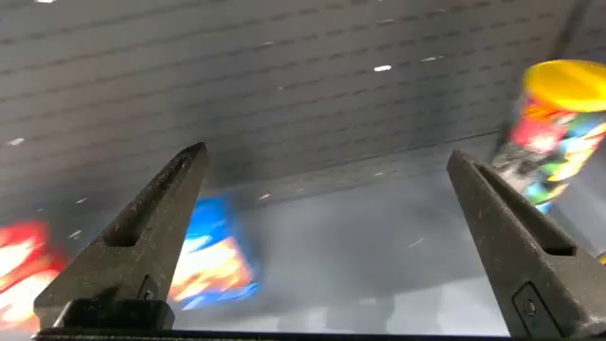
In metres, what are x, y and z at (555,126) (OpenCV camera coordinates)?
(0.237, -0.045, 0.289)

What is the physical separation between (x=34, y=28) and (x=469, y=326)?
52.1cm

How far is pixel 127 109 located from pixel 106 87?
3.0 cm

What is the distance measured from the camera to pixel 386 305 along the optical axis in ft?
1.159

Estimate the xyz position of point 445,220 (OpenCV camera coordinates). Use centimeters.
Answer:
(19.3, 6.3, 42.2)

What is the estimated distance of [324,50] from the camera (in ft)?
1.149

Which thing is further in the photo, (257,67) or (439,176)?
(439,176)

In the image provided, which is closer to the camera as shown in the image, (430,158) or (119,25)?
(119,25)

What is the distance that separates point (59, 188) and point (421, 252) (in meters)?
0.485

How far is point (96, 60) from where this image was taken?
314mm

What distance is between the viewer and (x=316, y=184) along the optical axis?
1.566 ft

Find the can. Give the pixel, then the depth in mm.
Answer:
(559,123), 286 mm

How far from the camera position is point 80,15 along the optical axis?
0.929ft

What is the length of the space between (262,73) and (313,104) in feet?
0.259

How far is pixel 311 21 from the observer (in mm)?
324

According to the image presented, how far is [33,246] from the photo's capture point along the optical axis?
324mm

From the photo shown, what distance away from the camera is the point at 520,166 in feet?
1.122
